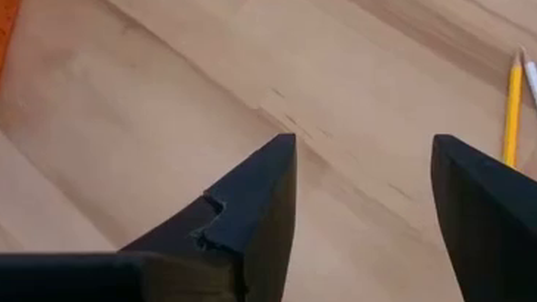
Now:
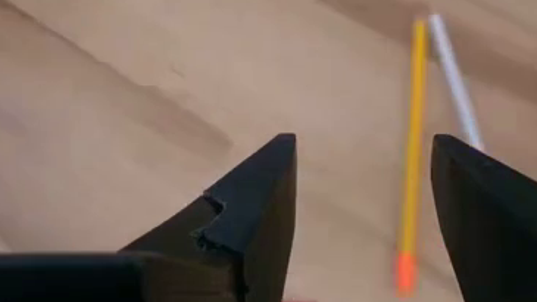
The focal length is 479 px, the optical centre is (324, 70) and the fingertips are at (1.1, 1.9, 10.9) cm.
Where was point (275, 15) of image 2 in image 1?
[378, 53]
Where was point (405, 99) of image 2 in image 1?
[500, 139]
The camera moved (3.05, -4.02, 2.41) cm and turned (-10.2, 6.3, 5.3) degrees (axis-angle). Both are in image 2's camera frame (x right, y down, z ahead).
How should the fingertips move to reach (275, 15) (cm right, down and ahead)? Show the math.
In image 1: (378, 53)
Lens distortion: small
With the camera's turn undone = (378, 53) rotated by (10.2, -6.3, -5.3) degrees = (320, -36)
Shift in y = -36 - 15 = -51 px
Pixels from centre = -36 - 70 = -106 px
Depth = (focal length × move down - pixels from centre × move ahead) / shift = (479 × (-4.02) - (-106) × 2.41) / (-51) = (-1925.58 - (-255.46)) / (-51) = -1670.12 / (-51) = 32.7 cm
Right of the camera = (x - centre x) × depth / focal length = (275 - 324) × 32.7 / 479 = -3.3 cm
Down from the camera = (y - centre y) × depth / focal length = (15 - 70) × 32.7 / 479 = -3.8 cm
Offset = (right, down, depth) - fingertips = (-3.3, -3.8, 32.7) - (1.1, 1.9, 10.9) = (-4.4, -5.7, 21.8) cm
Between the fingers? no
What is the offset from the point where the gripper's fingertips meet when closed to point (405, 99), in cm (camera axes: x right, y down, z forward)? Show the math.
In image 1: (500, 139)
Lens distortion: small
With the camera's turn undone = (500, 139) rotated by (10.2, -6.3, -5.3) degrees = (443, 39)
Shift in y = 39 - 99 = -60 px
Pixels from centre = 39 - 70 = -31 px
Depth = (focal length × move down - pixels from centre × move ahead) / shift = (479 × (-4.02) - (-31) × 2.41) / (-60) = (-1925.58 - (-74.71)) / (-60) = -1850.87 / (-60) = 30.8 cm
Right of the camera = (x - centre x) × depth / focal length = (405 - 324) × 30.8 / 479 = 5.2 cm
Down from the camera = (y - centre y) × depth / focal length = (99 - 70) × 30.8 / 479 = 1.9 cm
Offset = (right, down, depth) - fingertips = (5.2, 1.9, 30.8) - (1.1, 1.9, 10.9) = (4.1, 0.0, 19.9) cm
Between the fingers? no
